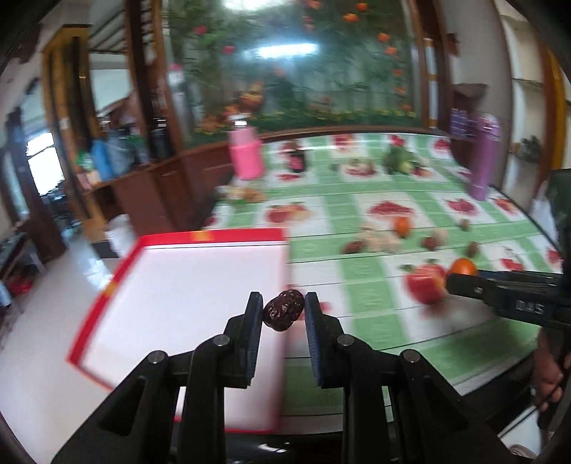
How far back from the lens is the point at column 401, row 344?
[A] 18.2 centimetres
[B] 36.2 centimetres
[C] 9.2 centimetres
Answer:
[A]
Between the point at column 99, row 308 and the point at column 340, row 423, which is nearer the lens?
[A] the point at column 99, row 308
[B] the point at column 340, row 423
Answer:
[B]
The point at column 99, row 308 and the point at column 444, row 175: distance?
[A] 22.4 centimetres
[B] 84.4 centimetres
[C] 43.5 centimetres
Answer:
[B]
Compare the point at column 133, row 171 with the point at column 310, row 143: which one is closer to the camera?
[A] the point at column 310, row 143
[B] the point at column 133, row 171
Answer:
[A]
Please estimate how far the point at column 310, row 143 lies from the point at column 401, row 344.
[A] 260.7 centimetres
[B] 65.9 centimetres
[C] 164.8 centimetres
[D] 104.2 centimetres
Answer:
[B]
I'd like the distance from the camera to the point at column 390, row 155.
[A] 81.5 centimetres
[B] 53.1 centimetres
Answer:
[B]
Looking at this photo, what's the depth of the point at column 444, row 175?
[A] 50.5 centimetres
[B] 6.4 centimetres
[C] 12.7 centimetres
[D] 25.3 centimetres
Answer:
[A]
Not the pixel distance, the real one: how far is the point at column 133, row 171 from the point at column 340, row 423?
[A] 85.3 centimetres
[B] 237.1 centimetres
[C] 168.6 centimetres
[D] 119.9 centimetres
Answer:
[C]
